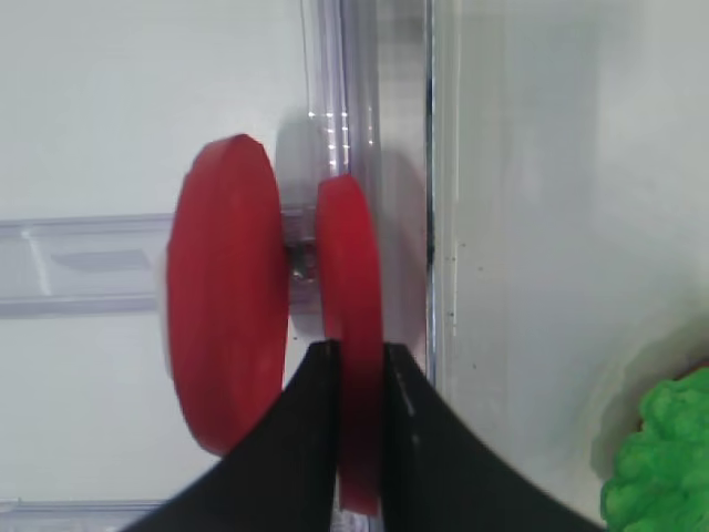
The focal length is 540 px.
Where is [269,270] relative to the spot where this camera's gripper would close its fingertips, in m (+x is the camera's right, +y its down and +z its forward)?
(-0.025, -0.020, 0.027)

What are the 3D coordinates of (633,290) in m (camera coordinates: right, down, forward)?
(0.092, 0.016, 0.181)

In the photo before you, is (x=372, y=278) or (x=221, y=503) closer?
(x=221, y=503)

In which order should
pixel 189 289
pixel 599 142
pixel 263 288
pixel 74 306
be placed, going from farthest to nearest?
pixel 74 306, pixel 599 142, pixel 263 288, pixel 189 289

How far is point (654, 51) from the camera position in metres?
0.16

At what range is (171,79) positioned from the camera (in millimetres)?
170

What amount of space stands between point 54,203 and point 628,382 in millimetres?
205

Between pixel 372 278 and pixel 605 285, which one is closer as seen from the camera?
pixel 372 278

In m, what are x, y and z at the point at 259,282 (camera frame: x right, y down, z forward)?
(-0.024, 0.010, 0.137)

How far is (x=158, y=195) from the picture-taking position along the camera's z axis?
0.590ft

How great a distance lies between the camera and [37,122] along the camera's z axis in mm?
175

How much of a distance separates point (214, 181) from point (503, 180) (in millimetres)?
99

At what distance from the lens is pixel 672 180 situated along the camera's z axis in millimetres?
170

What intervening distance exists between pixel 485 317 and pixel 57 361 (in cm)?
15.4

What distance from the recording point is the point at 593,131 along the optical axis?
0.17 meters

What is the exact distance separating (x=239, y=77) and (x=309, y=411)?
0.382ft

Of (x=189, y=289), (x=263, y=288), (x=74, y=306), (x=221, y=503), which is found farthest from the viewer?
(x=74, y=306)

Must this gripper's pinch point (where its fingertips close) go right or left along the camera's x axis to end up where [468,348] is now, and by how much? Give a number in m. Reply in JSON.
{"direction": "right", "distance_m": 0.038}

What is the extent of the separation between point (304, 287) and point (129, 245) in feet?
0.20

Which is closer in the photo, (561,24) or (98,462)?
(561,24)

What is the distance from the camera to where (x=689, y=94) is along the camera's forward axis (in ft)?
0.53

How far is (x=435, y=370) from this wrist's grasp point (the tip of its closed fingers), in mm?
79

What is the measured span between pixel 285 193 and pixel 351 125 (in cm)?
3.1

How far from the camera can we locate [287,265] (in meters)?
0.17

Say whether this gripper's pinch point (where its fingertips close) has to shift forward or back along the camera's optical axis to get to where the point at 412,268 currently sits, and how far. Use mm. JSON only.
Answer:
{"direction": "forward", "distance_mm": 62}

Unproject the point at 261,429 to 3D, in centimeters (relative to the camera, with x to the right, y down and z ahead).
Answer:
(-1.4, 2.8, 8.2)

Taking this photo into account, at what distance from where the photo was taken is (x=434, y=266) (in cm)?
18.3
